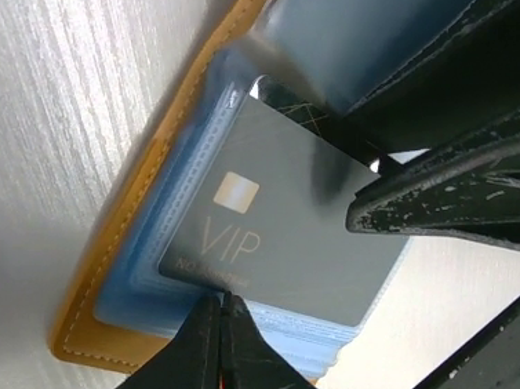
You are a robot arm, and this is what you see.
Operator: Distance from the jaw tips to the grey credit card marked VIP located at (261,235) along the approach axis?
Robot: I'd say 1.3cm.
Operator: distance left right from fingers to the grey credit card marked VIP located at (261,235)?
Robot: About 1.1cm right.
